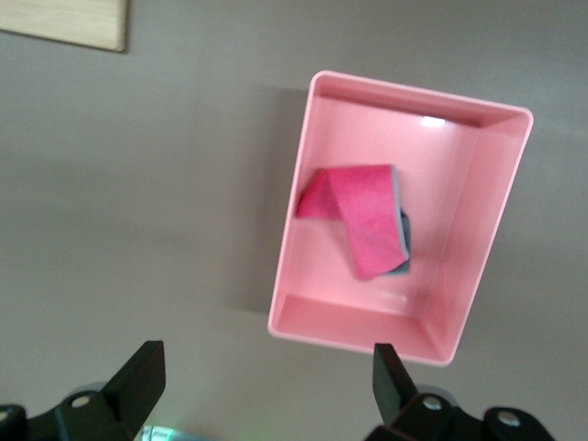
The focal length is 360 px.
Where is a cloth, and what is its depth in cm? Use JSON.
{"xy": [363, 226], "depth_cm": 45.8}
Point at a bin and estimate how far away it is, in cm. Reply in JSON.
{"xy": [368, 327], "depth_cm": 50.3}
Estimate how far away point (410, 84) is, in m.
0.47
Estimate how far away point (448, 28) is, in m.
0.45
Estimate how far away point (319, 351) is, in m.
0.57
